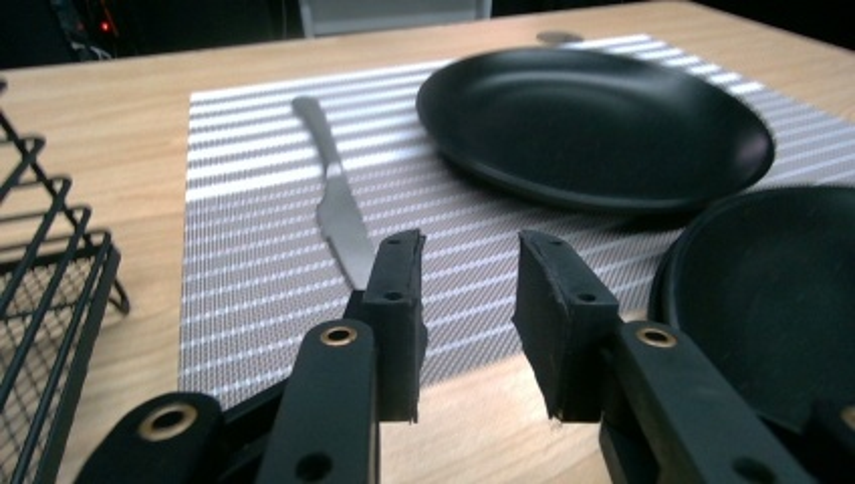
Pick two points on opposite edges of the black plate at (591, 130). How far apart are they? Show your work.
True size ≈ 20.0 cm
Edges: (418, 110), (772, 152)
Size in pixels = √((772 - 418)² + (152 - 110)²) = 356 px
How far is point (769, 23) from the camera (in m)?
1.158
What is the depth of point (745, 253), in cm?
17.9
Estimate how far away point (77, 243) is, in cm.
14.1
